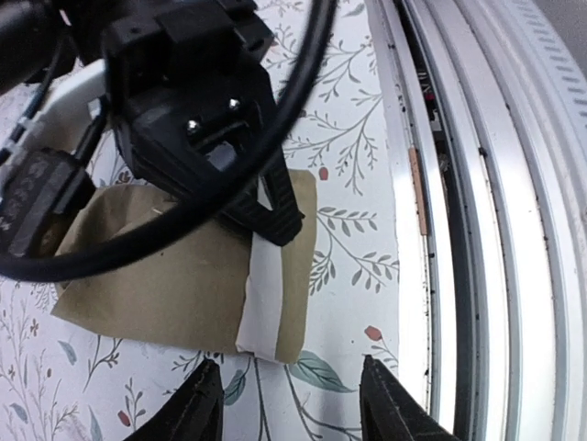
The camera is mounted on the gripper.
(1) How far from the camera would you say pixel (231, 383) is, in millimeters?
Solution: It's about 141 millimeters away.
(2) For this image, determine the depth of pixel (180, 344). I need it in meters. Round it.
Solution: Its depth is about 0.15 meters.
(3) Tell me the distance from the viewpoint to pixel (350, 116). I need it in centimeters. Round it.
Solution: Close to 18 centimeters.
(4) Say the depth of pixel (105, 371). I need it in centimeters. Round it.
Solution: It's about 16 centimeters away.
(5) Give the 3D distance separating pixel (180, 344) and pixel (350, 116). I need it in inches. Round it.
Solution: Looks like 6 inches.
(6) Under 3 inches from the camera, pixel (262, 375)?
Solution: No
